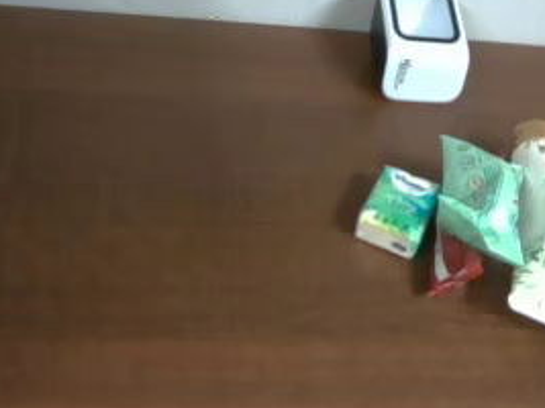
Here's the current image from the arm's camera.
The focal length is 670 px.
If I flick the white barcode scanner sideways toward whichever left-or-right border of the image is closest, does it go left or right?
right
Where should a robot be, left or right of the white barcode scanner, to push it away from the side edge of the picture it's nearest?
right
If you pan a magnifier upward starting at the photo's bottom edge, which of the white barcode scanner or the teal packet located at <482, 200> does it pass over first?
the teal packet
